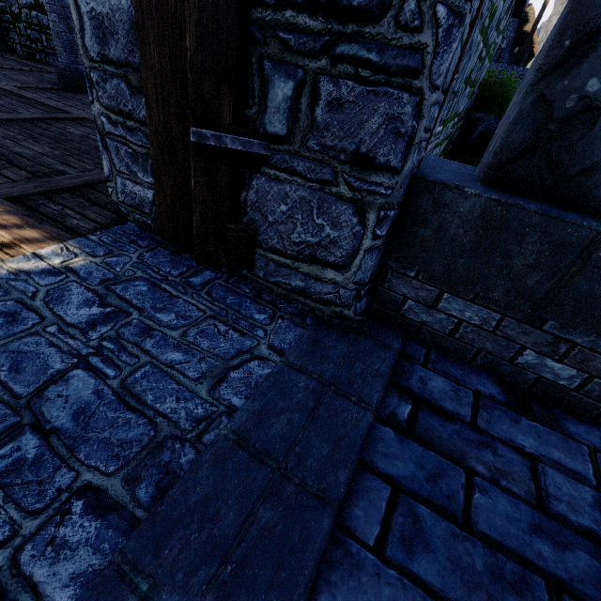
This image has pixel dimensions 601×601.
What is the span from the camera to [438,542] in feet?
3.95

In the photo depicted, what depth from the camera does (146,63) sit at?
1815 mm

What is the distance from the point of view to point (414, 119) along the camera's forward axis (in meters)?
1.38

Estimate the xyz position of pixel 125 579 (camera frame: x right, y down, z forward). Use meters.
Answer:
(-0.55, 0.88, 0.95)

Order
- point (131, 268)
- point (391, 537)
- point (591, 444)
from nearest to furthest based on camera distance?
point (391, 537) < point (591, 444) < point (131, 268)

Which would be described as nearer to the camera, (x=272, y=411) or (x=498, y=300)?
(x=272, y=411)

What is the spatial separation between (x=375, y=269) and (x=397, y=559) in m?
1.52

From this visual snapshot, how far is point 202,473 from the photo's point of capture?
4.01 feet

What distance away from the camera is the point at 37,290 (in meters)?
1.88

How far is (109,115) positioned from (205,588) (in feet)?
9.15

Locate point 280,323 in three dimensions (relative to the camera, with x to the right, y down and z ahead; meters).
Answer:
(-0.14, 0.16, 2.03)

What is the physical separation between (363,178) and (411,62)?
492 mm

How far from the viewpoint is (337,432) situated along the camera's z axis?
1469mm

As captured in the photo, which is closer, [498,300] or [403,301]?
[498,300]

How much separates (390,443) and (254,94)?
195cm

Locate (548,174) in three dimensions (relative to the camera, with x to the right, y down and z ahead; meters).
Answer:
(1.37, -0.69, 1.65)

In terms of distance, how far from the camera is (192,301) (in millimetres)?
2047

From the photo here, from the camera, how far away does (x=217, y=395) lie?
152 cm

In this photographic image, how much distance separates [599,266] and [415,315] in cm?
97

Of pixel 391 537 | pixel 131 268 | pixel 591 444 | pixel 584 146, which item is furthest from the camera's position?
pixel 131 268

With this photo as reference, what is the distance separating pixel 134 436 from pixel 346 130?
1717mm

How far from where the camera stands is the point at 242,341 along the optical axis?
1844 mm

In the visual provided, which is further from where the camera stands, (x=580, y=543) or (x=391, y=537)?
(x=580, y=543)
